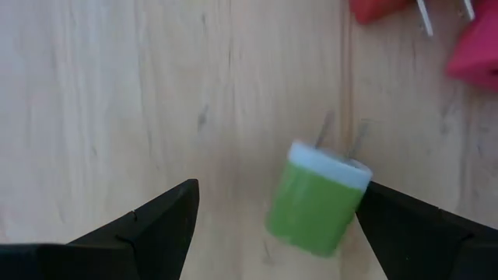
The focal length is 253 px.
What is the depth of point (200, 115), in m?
0.124
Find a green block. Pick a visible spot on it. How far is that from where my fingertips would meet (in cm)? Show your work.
Where the fingertips would meet: pixel (274, 186), depth ≈ 11.0 cm
Green block: pixel (317, 204), depth ≈ 8.7 cm
Ahead = object depth - fingertip depth = 8.7 - 11.0 = -2.3 cm
Right of the fingertips ≈ 1.3 cm
Down from the fingertips ≈ 0.2 cm
Distance = √(ahead² + right² + down²) = √((-2.3)² + 1.3² + 0.2²) = 2.6 cm
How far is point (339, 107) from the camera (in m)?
0.113
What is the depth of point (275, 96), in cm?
11.7
